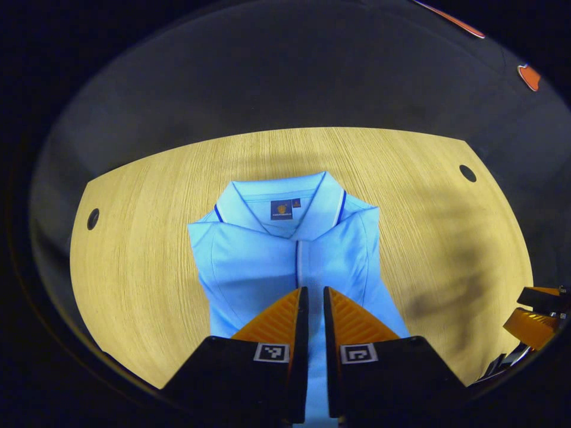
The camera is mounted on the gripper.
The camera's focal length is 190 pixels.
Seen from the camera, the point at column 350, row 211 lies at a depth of 236 millimetres.
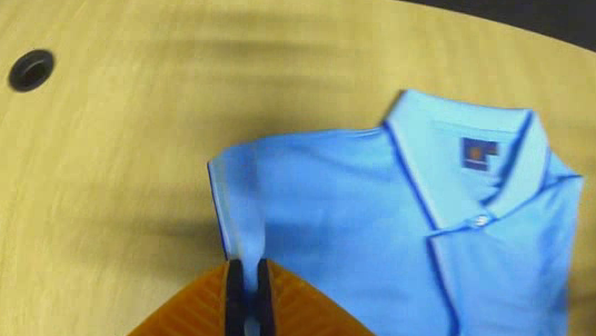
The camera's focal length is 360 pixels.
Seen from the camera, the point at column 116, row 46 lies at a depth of 287 millimetres.
